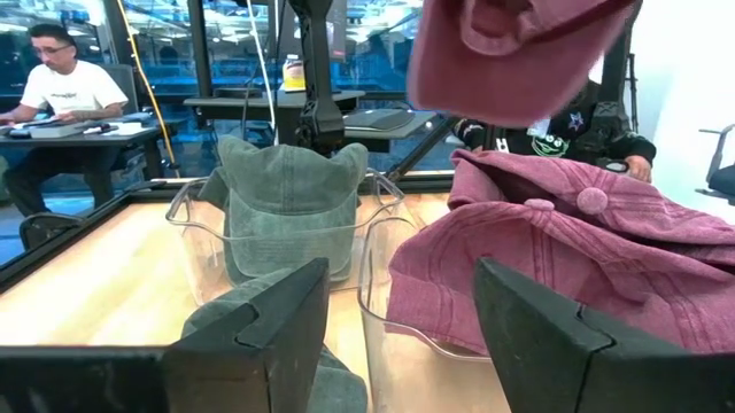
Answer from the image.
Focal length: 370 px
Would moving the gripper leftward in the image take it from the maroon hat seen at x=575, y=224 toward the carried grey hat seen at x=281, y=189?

Yes

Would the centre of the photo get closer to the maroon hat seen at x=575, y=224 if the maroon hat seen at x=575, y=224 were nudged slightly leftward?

Yes

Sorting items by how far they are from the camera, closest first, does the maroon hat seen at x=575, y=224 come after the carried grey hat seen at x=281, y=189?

No

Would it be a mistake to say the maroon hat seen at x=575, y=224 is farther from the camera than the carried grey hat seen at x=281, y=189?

Yes

